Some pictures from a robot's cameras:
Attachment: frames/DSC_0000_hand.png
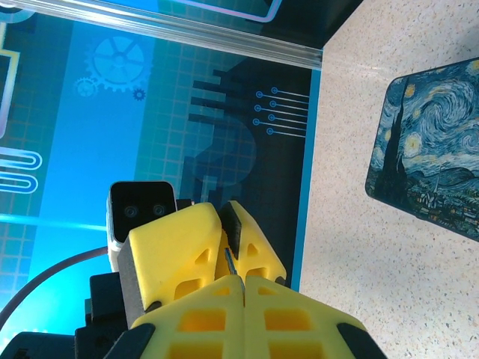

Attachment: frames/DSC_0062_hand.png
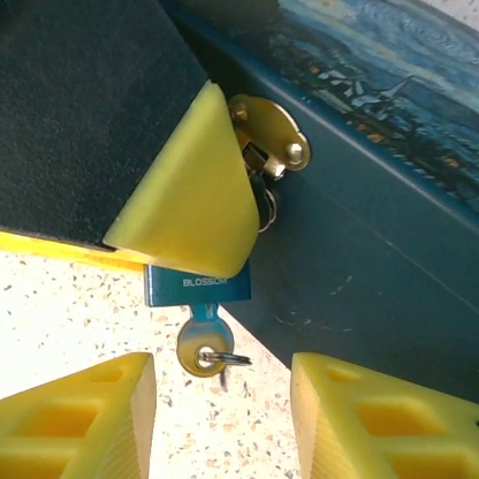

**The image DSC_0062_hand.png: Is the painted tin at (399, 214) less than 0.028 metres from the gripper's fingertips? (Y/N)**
N

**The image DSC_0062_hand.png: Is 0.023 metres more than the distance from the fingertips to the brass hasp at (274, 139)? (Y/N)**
N

